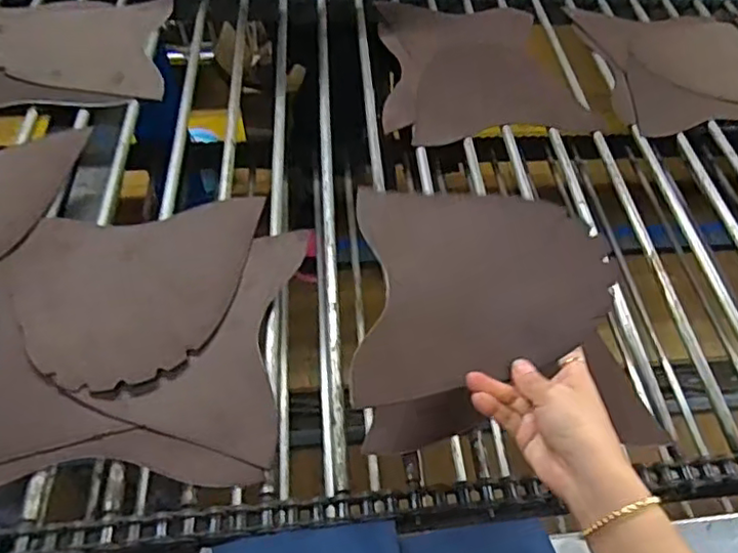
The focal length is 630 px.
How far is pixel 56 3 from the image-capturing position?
37.44 inches

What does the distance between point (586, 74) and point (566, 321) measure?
519 millimetres

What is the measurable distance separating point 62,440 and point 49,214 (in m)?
0.27

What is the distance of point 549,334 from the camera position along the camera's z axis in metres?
0.49

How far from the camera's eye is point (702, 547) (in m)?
0.44

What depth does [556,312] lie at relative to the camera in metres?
0.49

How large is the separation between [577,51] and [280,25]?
17.04 inches

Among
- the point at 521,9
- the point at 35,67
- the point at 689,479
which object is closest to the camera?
the point at 689,479

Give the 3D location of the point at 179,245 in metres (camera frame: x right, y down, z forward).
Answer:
(-0.186, -0.030, 0.655)

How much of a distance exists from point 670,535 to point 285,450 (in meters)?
0.57

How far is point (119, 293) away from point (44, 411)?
0.13 m

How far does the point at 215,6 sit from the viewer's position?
0.96 metres

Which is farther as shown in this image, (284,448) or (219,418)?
(284,448)

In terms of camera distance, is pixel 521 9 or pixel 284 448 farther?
pixel 521 9

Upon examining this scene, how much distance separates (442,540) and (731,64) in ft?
2.74

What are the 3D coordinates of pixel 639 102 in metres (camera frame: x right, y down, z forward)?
(0.367, -0.235, 0.827)

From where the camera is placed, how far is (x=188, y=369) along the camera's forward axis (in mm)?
562

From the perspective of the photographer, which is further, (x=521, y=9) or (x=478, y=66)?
(x=521, y=9)

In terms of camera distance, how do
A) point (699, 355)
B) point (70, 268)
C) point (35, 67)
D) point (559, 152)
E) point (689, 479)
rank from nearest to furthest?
point (689, 479) → point (699, 355) → point (70, 268) → point (559, 152) → point (35, 67)

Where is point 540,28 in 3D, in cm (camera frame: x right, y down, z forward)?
(26.2, -37.5, 94.2)

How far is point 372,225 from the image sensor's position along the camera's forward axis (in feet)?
1.89

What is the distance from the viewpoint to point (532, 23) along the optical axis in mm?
958

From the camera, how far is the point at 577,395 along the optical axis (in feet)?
1.40
